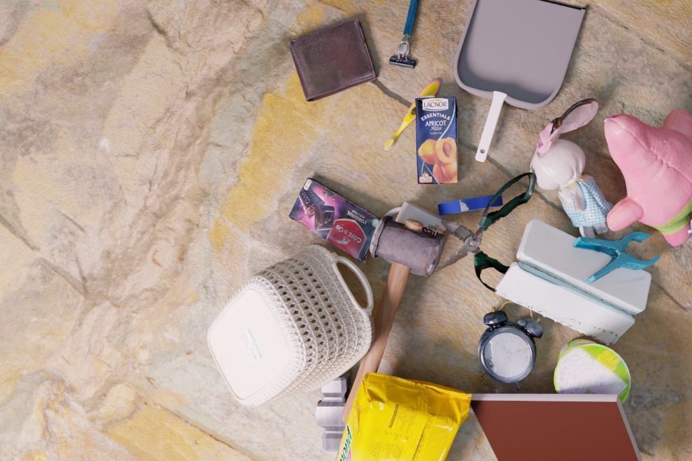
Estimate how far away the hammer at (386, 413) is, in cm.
90.9
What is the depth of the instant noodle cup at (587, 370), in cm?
83.1
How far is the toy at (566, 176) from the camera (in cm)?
84.9
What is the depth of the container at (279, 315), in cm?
83.6
